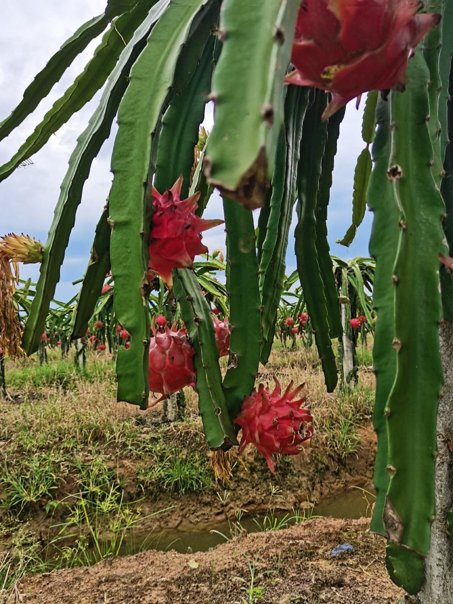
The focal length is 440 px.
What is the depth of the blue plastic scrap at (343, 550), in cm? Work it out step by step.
Opposite edges: (330, 553), (353, 547)
True size ~ 9.2 cm
Size in the image = sqrt((353 - 330)**2 + (553 - 547)**2) = 24 px
Distance = focal length * true size / size in the image = 440 * 9.2 / 24 = 168.7 cm
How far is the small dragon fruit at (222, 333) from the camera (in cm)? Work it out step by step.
Opposite edges: (213, 313), (220, 357)
True size ~ 7.0 cm
Size in the image = sqrt((220 - 213)**2 + (357 - 313)**2) = 45 px
Distance = focal length * true size / size in the image = 440 * 7.0 / 45 = 68.4 cm
